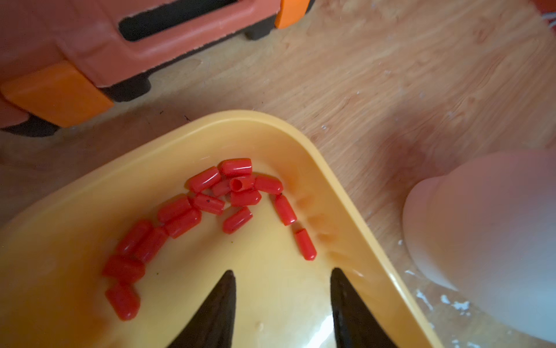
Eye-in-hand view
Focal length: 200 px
wrist view, fingers at the yellow tray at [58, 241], up or down? Answer: up
What lateral offset separates the yellow tray from the gripper's fingertips in centimetres? Answer: 10.7 to the left
How far in front of the end effector tip, along its axis, is the yellow tray in centimetres? Answer: 0.7
